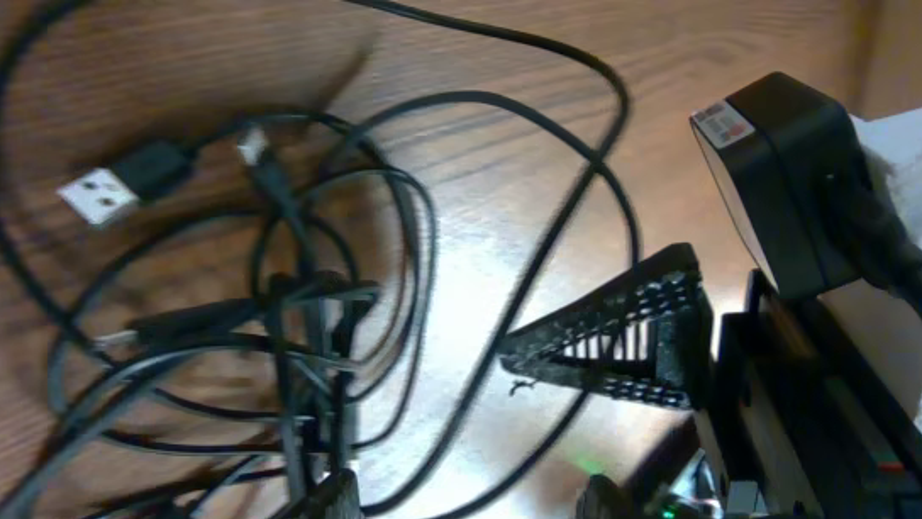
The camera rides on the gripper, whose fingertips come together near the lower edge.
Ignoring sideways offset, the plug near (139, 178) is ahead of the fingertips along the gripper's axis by 7.5 cm.
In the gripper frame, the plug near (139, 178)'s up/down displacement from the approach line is 3.9 cm up.
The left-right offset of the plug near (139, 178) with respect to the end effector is 9.1 cm to the left.
